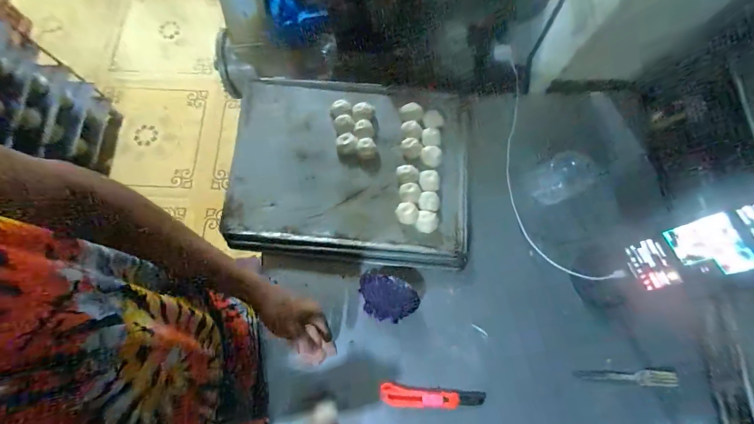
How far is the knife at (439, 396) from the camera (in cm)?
56.8
